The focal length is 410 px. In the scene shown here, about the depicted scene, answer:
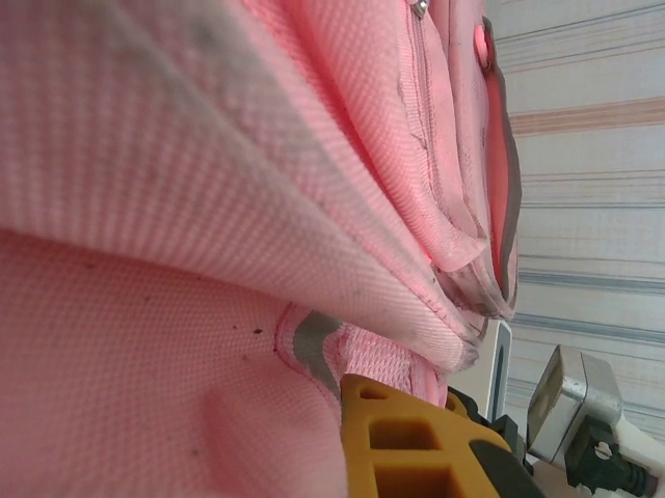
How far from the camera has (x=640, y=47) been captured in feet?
1.581

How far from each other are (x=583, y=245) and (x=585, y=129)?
159 millimetres

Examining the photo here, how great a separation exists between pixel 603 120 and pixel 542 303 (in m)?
0.268

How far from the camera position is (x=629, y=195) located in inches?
20.54

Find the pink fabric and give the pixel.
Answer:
[208, 311]

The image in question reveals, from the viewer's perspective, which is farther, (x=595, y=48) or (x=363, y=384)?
(x=595, y=48)

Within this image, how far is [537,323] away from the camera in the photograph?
0.622 m

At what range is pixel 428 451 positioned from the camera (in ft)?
0.198

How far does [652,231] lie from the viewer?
1.698ft

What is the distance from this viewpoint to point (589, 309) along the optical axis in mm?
578

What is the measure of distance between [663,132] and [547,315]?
0.285 metres

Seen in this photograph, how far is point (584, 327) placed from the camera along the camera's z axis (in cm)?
58.8

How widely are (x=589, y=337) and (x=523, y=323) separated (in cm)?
9.0

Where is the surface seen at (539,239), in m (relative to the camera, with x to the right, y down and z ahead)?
(0.311, -0.011, 0.592)

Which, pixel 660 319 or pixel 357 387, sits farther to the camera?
pixel 660 319

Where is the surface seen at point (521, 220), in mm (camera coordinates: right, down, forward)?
(287, -39, 601)

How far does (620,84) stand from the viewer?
50.0 centimetres

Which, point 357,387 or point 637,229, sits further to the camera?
point 637,229
